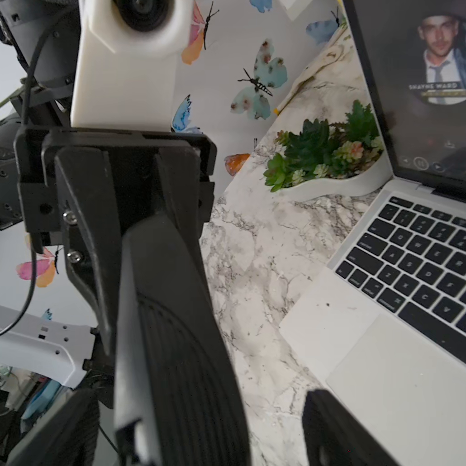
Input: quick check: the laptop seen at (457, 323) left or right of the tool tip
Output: right
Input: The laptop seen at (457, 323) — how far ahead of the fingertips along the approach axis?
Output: around 5.1 in
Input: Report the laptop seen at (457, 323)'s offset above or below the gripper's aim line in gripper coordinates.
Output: down by 3.1 in
